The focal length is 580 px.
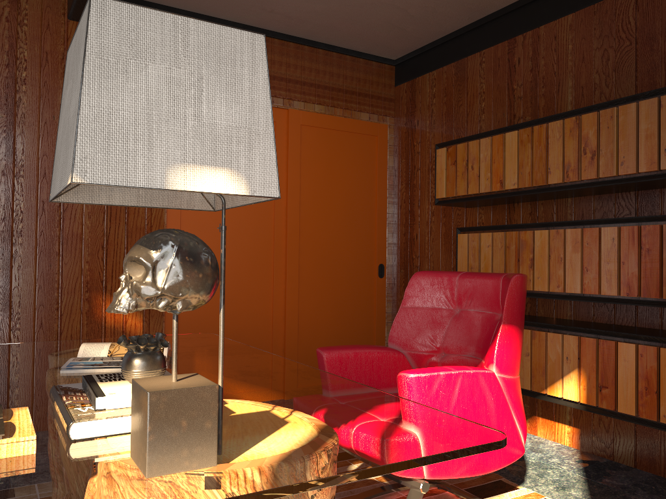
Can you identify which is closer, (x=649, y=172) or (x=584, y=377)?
(x=649, y=172)

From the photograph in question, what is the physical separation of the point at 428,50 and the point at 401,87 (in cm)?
38

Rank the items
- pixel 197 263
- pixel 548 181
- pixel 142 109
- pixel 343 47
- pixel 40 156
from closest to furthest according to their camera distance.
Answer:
pixel 142 109, pixel 197 263, pixel 548 181, pixel 40 156, pixel 343 47

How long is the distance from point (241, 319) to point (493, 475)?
1.94 metres

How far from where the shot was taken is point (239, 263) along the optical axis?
12.9 feet

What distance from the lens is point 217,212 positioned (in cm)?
384

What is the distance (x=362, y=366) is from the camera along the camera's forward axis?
7.36 feet

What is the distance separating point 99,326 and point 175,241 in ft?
8.92

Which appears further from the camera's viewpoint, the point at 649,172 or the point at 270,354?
the point at 649,172

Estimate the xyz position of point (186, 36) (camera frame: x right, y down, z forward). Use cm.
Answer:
(-22, -33, 89)

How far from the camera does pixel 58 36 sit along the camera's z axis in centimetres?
331

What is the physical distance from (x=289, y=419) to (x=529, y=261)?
6.77 feet

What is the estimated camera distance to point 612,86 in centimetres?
296

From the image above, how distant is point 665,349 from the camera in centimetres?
239

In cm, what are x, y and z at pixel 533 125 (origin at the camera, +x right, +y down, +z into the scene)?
(105, -65, 303)

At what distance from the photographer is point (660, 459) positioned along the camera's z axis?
8.90 feet

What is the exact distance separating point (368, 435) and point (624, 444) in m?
2.25

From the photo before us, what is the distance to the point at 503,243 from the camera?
3.15 meters

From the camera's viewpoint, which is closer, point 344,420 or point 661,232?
point 344,420

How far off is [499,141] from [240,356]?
1.93 metres

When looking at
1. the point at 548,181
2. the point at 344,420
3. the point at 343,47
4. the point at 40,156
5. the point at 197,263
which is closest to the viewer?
the point at 197,263

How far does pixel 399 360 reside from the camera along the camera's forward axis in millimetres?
2323

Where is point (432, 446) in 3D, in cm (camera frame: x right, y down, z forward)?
(19, 38, 111)
